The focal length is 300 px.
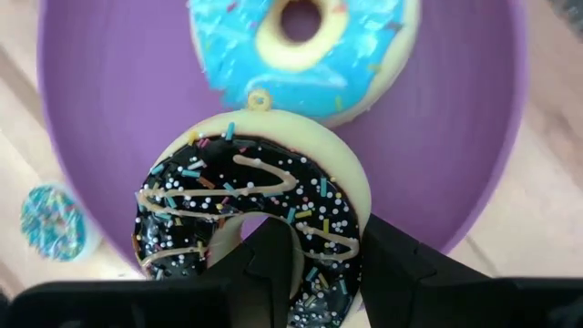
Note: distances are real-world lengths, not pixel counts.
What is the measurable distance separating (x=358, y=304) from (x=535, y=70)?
0.353 ft

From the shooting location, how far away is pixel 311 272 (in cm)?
8.5

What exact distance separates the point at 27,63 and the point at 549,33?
0.812 feet

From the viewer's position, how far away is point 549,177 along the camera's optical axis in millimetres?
116

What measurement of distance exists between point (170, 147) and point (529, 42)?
132 mm

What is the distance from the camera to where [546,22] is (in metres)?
0.11

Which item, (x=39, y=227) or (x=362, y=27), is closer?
(x=362, y=27)

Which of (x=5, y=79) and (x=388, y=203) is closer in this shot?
(x=388, y=203)

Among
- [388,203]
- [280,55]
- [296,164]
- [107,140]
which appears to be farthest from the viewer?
[107,140]

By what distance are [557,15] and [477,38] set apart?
0.116ft

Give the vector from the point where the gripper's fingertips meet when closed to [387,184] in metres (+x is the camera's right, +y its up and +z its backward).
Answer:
(0.028, 0.011, -0.014)

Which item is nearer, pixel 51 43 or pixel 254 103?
pixel 254 103

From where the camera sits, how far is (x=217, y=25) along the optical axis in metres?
0.10

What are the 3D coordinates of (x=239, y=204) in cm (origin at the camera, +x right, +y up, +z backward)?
(-1.5, -1.1, -8.2)

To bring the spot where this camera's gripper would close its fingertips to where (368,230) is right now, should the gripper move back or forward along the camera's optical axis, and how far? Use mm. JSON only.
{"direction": "back", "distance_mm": 25}

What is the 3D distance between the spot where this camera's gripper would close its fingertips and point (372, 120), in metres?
0.04

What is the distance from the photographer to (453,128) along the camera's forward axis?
109 mm

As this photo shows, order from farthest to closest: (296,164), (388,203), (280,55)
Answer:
1. (388,203)
2. (280,55)
3. (296,164)

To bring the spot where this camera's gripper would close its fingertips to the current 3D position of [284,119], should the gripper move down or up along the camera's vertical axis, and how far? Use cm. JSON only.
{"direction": "up", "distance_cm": 3.2}

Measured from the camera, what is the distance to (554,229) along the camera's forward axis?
11.9 cm

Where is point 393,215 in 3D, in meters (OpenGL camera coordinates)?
(0.041, -0.020, -0.122)

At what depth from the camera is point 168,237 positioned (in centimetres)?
8.5

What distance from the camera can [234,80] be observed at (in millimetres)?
102

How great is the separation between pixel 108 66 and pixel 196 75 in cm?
4.3

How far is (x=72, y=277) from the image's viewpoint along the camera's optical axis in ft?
0.62

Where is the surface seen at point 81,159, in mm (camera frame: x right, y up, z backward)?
(-102, 3, -141)

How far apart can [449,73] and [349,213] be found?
2.68 inches
